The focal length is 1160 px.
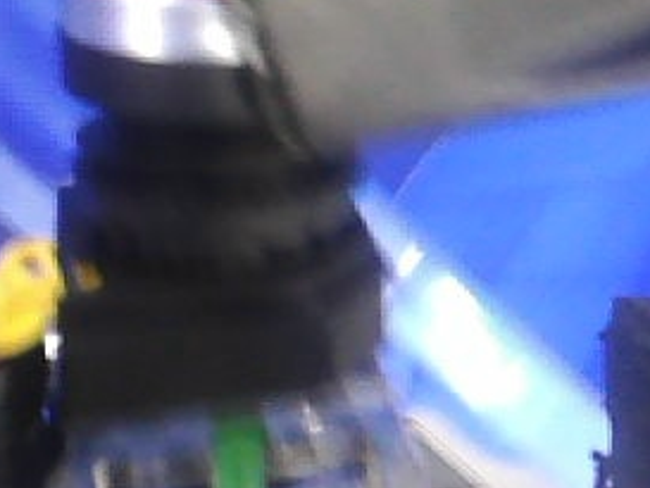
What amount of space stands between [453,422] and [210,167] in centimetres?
9.5

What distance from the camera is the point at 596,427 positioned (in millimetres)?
186

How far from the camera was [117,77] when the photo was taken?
0.346ft

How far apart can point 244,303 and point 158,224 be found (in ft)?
0.035

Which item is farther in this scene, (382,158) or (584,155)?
(382,158)

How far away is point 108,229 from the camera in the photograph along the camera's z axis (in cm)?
10.9

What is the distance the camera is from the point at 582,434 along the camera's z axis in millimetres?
185

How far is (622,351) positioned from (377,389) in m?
0.024

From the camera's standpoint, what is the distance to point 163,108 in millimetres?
105

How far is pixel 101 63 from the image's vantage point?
105 mm

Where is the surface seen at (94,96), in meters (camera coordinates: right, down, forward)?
(-0.021, -0.014, 0.108)

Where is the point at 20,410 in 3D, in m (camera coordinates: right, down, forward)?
(-0.028, 0.015, 0.109)

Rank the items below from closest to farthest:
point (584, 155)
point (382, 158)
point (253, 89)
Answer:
point (253, 89) → point (584, 155) → point (382, 158)

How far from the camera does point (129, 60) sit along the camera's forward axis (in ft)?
0.342

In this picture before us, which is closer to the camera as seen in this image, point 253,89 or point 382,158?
point 253,89

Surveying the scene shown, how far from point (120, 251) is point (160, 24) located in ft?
0.071

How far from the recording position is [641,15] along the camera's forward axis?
0.091 meters

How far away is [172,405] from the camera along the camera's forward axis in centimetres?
11.0

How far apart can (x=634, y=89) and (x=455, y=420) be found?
0.338 feet

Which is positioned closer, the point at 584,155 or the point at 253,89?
the point at 253,89

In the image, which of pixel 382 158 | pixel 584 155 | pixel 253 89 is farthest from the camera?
pixel 382 158

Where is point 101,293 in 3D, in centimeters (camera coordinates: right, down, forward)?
(-2.1, 0.5, 10.9)

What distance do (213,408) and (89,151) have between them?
27 mm
